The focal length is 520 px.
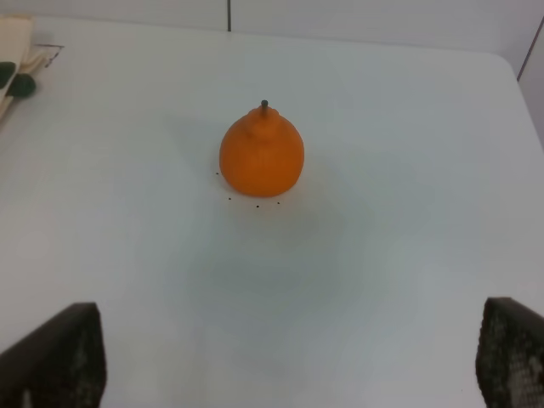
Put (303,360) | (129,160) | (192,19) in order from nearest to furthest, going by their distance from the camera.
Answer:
(303,360)
(129,160)
(192,19)

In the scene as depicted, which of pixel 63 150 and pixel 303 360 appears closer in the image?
pixel 303 360

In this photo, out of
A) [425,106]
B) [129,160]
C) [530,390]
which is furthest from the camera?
[425,106]

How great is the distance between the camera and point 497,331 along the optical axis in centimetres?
11.1

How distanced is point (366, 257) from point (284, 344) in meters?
0.113

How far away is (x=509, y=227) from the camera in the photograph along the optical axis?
0.488 metres

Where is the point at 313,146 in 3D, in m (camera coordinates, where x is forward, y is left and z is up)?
(0.560, -0.043, 0.063)

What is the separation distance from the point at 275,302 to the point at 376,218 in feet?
0.441

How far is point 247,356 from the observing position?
15.38 inches

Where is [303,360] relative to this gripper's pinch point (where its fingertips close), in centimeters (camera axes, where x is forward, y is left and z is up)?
(27.0, -1.9, -8.7)

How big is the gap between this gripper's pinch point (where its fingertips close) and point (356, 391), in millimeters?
281

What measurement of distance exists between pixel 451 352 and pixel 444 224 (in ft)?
0.432

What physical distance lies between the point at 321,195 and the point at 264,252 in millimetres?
91

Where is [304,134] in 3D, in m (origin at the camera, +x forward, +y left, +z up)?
(0.572, -0.034, 0.078)

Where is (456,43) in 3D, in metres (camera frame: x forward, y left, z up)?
(0.708, -0.247, 0.218)

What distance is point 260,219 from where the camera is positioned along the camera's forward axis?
0.486 meters

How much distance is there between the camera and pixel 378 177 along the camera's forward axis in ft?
1.737

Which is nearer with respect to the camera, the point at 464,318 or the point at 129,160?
the point at 464,318

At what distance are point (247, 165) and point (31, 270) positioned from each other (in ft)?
0.668

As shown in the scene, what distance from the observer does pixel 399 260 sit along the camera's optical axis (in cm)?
45.8

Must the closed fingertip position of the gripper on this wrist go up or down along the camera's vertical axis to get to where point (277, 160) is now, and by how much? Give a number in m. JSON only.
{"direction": "up", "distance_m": 0.070}

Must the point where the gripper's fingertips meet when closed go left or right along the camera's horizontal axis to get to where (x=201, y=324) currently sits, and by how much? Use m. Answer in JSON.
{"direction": "left", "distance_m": 0.060}

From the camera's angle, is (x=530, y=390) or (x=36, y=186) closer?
(x=530, y=390)

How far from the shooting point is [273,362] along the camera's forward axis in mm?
388

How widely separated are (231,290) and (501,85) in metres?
0.441

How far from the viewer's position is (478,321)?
418 mm

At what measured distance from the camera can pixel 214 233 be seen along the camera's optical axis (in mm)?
473
